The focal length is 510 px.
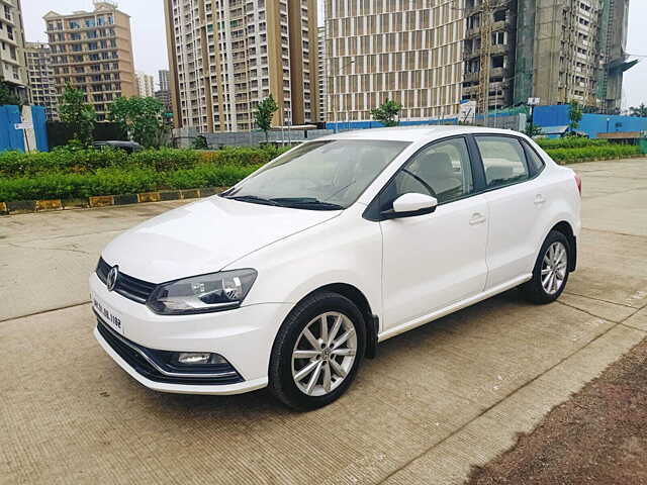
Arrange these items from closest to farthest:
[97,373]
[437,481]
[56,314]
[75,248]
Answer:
1. [437,481]
2. [97,373]
3. [56,314]
4. [75,248]

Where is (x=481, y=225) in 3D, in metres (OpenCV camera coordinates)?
(1.16, -0.12, 3.76)

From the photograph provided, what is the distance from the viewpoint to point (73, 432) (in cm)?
273

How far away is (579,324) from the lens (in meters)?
4.16

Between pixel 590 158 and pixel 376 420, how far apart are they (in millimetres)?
30044

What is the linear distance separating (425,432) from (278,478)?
0.82 metres

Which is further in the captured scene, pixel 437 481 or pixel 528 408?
pixel 528 408

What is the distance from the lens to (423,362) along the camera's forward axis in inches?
138

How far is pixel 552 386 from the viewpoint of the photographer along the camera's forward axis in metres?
3.16

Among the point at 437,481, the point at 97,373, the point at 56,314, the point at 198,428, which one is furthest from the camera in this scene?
the point at 56,314

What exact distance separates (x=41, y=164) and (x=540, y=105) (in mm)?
76666

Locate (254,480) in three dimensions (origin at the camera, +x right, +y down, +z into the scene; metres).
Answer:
(-0.32, 1.09, 2.34)

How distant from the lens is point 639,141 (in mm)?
38625

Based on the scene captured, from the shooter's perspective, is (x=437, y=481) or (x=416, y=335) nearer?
(x=437, y=481)

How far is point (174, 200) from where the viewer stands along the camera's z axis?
12.3m

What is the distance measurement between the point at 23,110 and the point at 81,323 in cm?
3049

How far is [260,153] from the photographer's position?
52.0ft

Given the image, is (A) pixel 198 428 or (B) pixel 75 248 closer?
(A) pixel 198 428

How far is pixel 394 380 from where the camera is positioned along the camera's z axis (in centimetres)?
326

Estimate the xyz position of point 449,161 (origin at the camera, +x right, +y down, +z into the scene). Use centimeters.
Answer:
(92, -60, 376)

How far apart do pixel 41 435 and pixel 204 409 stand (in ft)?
2.75

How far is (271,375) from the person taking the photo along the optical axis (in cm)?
268

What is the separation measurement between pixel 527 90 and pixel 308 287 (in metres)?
86.9
